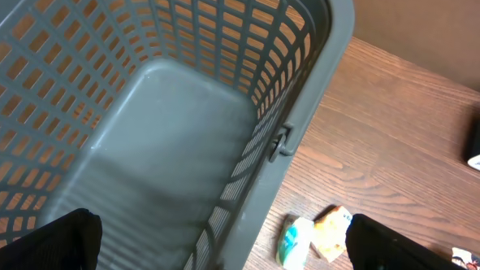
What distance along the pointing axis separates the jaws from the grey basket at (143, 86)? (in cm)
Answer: 40.2cm
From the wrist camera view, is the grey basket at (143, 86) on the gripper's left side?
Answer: yes
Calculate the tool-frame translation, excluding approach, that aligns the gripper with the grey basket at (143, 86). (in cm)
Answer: 14.3cm left / 6.8cm down
